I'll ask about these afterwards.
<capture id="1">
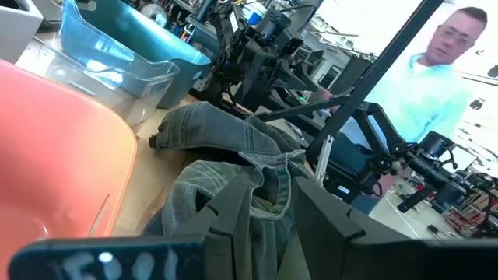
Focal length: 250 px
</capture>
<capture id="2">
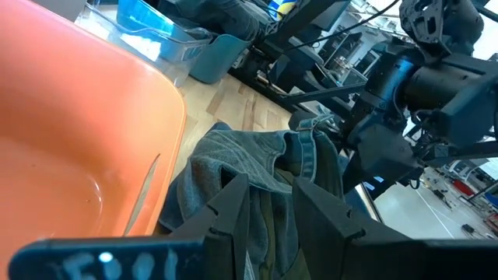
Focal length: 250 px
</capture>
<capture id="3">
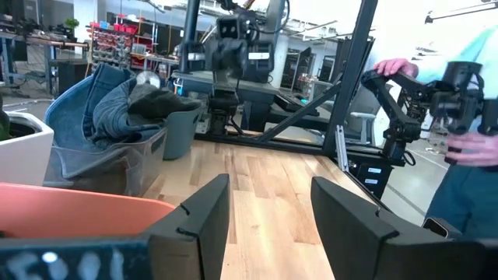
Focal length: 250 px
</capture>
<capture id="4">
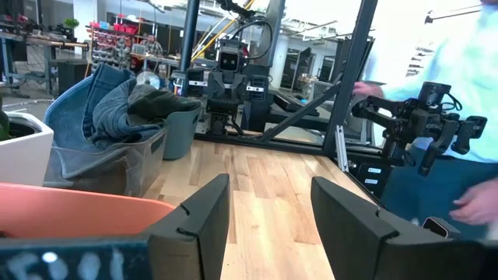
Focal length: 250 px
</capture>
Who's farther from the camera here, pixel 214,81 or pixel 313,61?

Pixel 313,61.

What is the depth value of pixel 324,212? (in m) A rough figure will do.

~0.09 meters.

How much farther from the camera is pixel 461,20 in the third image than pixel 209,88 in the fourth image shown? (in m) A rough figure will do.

2.57 meters.

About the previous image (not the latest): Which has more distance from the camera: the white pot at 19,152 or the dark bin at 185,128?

The dark bin.

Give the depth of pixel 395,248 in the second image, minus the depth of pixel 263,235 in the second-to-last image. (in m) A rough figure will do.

-0.34 meters.

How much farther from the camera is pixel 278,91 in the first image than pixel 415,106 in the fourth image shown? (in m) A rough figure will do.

0.38 meters.

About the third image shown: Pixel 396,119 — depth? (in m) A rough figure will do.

~0.75 meters.

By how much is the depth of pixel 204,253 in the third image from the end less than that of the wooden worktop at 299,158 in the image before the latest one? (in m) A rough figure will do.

0.69 meters.

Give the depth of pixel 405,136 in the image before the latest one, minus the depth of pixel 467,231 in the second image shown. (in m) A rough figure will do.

-2.60 meters.

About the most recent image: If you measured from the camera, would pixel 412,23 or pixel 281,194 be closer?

Pixel 281,194.

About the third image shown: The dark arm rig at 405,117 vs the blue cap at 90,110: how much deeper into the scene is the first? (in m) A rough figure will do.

~0.35 meters.

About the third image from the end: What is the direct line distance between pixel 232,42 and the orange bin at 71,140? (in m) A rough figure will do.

~0.35 meters.

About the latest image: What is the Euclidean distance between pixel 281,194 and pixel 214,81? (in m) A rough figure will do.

~0.28 meters.

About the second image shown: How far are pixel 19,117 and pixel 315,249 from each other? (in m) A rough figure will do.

~0.25 meters.

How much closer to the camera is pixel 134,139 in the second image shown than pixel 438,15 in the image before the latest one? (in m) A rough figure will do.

3.04 meters.

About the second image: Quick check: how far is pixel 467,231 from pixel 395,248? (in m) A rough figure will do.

~4.55 meters.

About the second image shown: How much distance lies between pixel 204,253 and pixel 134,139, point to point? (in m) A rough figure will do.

~0.19 meters.

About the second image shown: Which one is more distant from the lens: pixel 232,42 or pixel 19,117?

Pixel 232,42.

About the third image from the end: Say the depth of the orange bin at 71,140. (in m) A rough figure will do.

~0.22 meters.

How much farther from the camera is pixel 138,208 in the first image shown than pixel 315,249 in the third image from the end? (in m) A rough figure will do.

0.20 meters.

